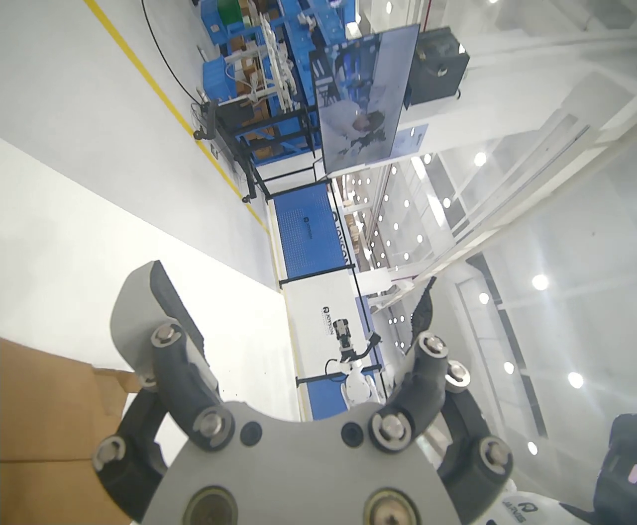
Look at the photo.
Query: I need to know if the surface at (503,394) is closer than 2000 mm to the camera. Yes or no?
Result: No.
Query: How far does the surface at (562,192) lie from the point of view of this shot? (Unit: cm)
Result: 325.4
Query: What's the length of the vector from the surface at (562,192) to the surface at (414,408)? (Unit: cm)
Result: 510.1
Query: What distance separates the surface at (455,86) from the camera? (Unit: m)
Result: 2.855
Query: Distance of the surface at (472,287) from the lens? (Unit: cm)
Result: 511.3
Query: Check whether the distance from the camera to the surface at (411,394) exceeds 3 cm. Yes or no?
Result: Yes.
